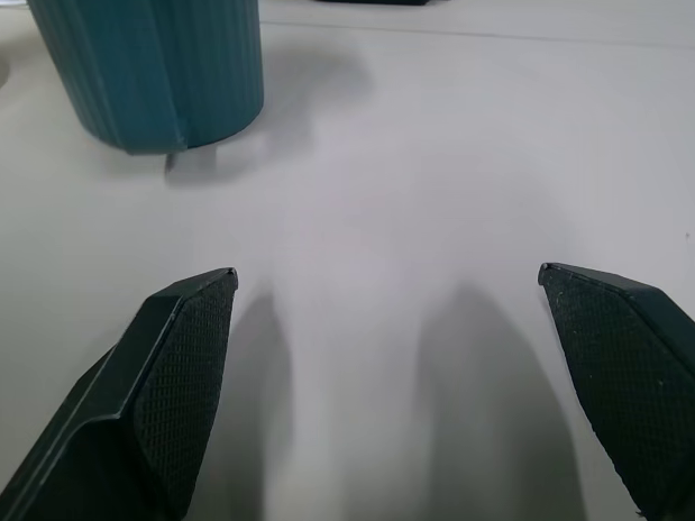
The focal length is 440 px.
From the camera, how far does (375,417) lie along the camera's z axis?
0.319 ft

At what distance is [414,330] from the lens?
0.113 m

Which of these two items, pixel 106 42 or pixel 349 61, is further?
pixel 349 61

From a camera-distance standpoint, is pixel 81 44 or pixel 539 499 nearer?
pixel 539 499

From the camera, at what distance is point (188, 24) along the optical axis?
13.6 centimetres

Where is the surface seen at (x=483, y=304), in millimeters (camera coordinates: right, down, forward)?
(36, 12, 118)

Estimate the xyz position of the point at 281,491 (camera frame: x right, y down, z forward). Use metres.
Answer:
(-0.013, 0.045, 0.086)

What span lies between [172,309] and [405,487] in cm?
5.8

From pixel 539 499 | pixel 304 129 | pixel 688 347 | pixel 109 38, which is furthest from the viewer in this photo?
pixel 304 129

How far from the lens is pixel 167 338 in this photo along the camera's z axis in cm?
6.6

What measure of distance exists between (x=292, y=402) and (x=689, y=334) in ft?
0.243

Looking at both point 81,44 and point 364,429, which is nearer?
point 364,429

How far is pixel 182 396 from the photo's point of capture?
69mm

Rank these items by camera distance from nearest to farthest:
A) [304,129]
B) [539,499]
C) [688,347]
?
[688,347]
[539,499]
[304,129]

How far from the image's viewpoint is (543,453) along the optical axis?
9.2cm

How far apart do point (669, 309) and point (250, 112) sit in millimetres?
153

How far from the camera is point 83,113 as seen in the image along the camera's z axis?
152 mm

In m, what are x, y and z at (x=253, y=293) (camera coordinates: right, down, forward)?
(-0.026, 0.009, 0.120)

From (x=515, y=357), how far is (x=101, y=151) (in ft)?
0.535

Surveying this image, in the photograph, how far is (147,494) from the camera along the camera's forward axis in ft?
0.203

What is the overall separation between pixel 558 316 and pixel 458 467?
0.038 m

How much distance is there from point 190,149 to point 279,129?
0.036 metres

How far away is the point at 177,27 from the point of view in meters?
0.135
